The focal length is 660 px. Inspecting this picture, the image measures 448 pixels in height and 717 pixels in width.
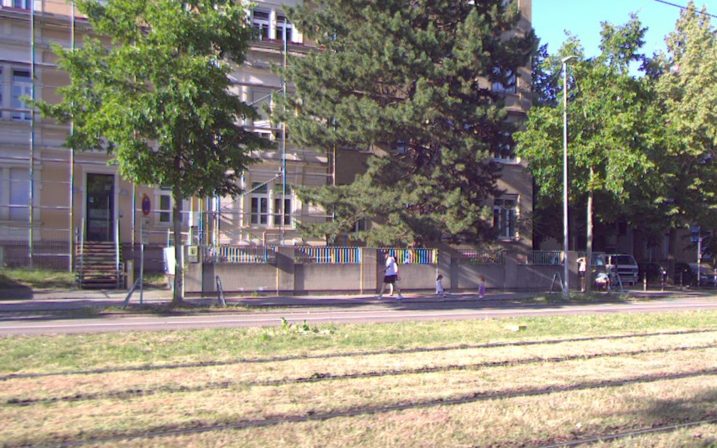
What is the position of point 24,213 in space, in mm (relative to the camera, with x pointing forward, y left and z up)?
(30185, 14904, 416)

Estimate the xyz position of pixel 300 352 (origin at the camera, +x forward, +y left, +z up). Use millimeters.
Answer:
(8481, 745, -1601)

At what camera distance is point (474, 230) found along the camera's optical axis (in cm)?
2884

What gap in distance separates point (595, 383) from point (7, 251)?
29158 mm

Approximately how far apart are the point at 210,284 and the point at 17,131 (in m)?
12.9

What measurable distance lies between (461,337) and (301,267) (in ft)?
52.5

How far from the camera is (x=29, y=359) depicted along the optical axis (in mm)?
8048

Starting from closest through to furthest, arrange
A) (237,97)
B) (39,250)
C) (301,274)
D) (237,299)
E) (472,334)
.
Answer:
(472,334)
(237,97)
(237,299)
(301,274)
(39,250)

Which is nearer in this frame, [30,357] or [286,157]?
[30,357]

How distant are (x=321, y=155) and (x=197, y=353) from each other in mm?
26393

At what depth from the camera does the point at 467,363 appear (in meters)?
7.53

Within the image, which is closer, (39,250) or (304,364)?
(304,364)

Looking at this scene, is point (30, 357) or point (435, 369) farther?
point (30, 357)

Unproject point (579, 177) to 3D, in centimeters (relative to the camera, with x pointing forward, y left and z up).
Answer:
(2525, -859, 173)

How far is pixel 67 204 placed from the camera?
3066cm

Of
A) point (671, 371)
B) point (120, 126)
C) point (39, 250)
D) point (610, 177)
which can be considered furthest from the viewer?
point (39, 250)

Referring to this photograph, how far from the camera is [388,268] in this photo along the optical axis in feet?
79.6

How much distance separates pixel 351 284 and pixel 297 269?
2309 mm

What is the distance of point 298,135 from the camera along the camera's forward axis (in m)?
27.7

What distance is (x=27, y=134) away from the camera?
2943 centimetres

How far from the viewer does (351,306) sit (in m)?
20.1

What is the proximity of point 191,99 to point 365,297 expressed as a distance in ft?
31.2

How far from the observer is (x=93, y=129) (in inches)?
720
